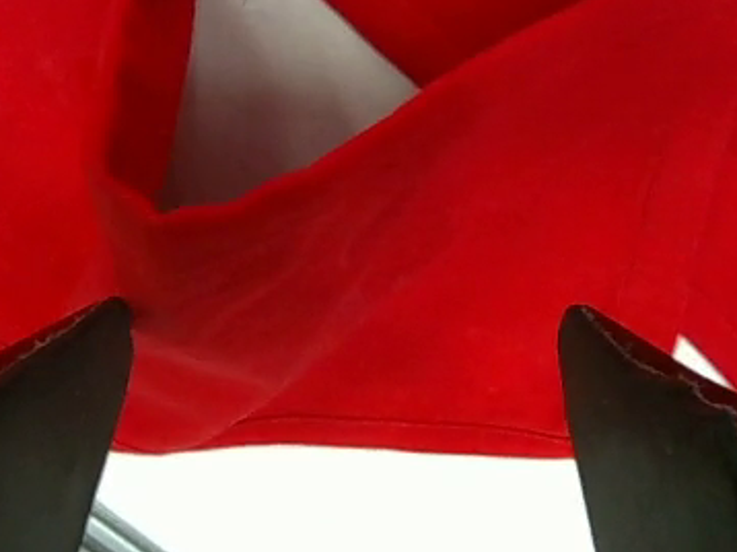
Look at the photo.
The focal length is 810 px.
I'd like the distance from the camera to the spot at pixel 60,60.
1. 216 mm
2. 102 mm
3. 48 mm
1

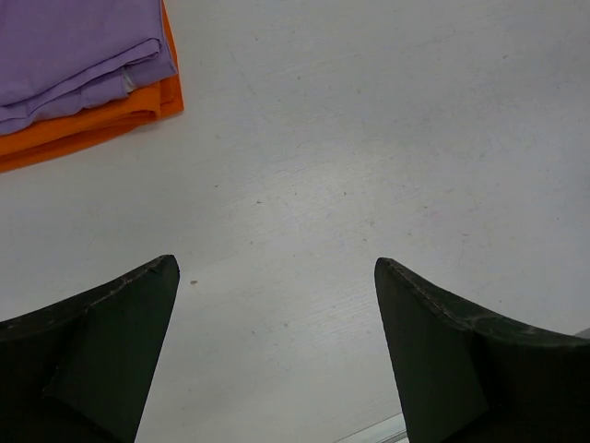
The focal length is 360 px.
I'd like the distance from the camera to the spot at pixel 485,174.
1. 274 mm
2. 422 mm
2

